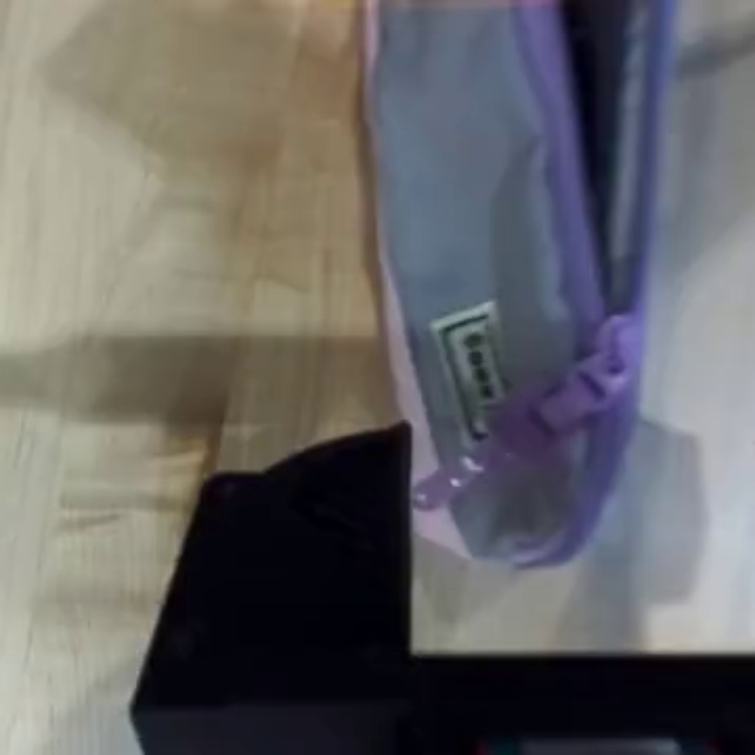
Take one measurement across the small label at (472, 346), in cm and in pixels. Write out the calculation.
True span: about 2.9 cm
Endpoints: (461, 311), (491, 407)
Apparent span = sqrt((491 - 461)^2 + (407 - 311)^2) = 101 px
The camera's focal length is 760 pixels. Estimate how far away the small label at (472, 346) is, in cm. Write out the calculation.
Depth = focal length * true span / apparent span = 760 * 2.9 / 101 = 21.8 cm
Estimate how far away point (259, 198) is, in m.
0.26
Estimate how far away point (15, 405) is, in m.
0.24
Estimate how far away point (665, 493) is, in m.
0.29
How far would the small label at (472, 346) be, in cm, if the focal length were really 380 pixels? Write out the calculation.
Depth = focal length * true span / apparent span = 380 * 2.9 / 101 = 10.9 cm
